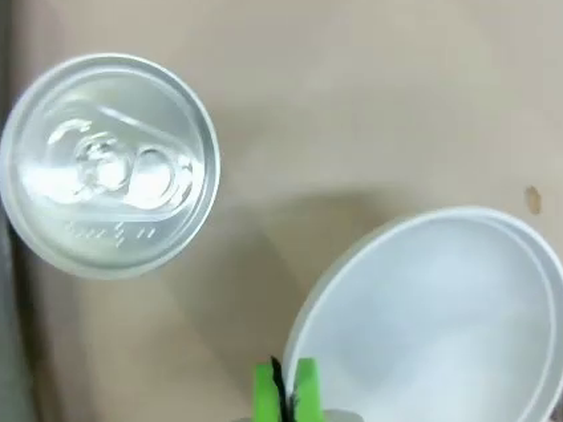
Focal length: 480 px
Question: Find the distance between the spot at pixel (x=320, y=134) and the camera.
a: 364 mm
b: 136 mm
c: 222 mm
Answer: c

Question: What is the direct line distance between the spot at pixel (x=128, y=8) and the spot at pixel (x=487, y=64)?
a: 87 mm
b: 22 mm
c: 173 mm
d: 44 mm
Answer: c

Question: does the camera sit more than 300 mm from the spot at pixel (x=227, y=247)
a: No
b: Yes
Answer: a

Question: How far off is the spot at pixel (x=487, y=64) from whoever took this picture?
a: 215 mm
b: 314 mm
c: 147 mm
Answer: a

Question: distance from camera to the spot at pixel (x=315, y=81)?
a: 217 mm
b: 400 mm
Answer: a

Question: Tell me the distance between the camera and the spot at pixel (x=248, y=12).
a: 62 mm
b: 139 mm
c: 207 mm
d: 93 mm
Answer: c

